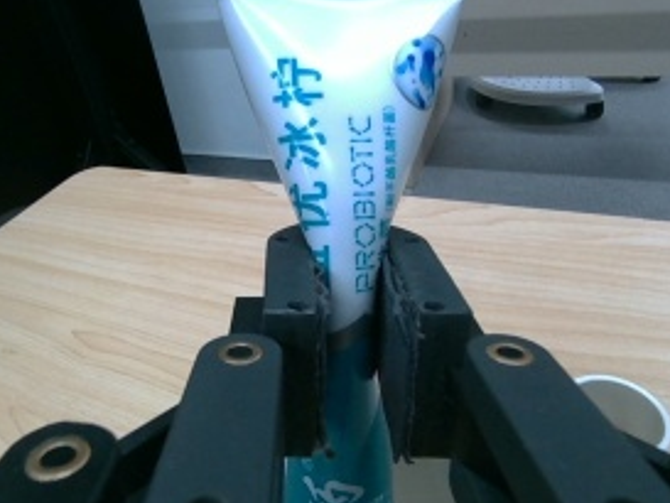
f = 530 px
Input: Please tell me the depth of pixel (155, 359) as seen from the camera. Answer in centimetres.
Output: About 28.5 cm from the camera.
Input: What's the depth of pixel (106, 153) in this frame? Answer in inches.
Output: Approximately 53.4 in.
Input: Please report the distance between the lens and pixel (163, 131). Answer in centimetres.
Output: 131.0 cm.
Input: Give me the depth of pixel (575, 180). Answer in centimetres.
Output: I'd estimate 146.1 cm.
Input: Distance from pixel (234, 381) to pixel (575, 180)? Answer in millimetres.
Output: The distance is about 1553 mm.
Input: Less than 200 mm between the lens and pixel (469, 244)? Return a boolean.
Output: False
